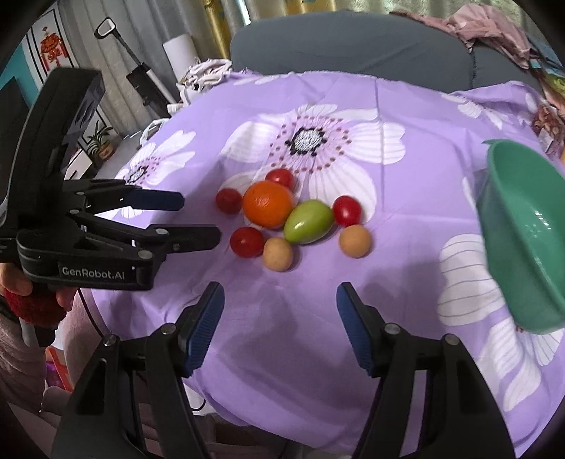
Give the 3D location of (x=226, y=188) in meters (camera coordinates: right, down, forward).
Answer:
(-0.060, -0.045, 0.220)

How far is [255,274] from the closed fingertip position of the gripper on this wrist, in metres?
0.051

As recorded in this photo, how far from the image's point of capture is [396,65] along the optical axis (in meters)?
0.385

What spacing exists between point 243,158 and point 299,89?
0.783 ft

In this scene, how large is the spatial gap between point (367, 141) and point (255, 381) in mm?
253

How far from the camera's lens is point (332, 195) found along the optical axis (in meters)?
0.210

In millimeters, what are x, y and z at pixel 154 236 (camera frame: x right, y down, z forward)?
(-69, 2, 102)

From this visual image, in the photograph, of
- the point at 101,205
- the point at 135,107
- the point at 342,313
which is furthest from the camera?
the point at 135,107

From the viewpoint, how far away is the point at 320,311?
143 mm

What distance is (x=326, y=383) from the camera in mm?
98

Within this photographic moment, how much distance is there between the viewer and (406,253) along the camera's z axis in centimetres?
15.0

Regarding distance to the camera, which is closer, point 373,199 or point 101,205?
point 101,205

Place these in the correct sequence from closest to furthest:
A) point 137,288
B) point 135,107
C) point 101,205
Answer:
point 137,288 < point 101,205 < point 135,107

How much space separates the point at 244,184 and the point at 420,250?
0.192 m

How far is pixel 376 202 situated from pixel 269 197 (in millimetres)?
99

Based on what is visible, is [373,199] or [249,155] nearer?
[373,199]

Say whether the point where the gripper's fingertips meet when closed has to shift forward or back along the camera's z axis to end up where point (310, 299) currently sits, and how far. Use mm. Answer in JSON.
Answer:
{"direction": "forward", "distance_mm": 23}

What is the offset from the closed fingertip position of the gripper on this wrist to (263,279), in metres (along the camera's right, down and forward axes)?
(-0.017, 0.002, 0.041)

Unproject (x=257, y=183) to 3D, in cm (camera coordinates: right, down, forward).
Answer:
(-2.3, -4.2, 19.0)

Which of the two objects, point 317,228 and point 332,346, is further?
point 317,228

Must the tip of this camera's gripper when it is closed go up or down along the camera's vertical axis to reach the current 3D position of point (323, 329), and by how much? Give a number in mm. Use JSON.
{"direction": "down", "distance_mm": 29}

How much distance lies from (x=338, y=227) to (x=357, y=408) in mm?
143

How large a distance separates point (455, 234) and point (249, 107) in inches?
15.62

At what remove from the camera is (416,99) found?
31.5cm

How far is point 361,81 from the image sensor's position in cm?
38.5

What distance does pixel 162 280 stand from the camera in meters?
0.163

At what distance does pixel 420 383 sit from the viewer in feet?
0.277
